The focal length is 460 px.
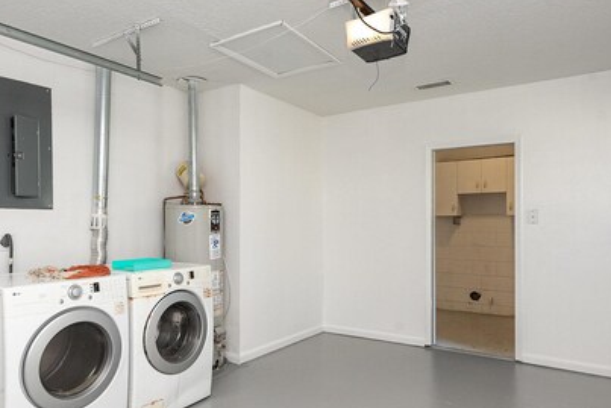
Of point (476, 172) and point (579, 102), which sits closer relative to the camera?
point (579, 102)

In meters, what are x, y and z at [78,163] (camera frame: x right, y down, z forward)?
(-1.62, -0.29, 3.18)

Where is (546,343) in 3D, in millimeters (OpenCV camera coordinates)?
(1985, 1156, 3915)

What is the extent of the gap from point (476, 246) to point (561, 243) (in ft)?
7.89

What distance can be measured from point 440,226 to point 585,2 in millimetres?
4198

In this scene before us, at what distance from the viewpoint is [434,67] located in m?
3.55

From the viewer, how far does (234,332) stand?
387 cm

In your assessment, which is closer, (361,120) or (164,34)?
(164,34)

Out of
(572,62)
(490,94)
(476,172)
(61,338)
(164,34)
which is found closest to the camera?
(61,338)

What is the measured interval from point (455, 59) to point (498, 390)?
94.0 inches

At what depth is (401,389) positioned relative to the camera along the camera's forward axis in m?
3.33

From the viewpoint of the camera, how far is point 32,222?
291 centimetres

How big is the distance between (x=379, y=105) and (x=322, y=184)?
3.40 feet

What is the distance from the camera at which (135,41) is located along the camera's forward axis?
2.87m

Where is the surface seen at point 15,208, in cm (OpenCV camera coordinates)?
(-184, 3, 281)

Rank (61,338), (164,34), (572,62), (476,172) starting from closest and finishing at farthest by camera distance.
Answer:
(61,338) < (164,34) < (572,62) < (476,172)

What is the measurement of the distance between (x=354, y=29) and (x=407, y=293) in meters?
3.03

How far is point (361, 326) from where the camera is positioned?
478cm

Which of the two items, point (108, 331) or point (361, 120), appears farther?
point (361, 120)

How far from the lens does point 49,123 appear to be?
3007 mm

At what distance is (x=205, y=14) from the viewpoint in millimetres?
2587

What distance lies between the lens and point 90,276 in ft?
8.00

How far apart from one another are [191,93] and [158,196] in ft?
3.05
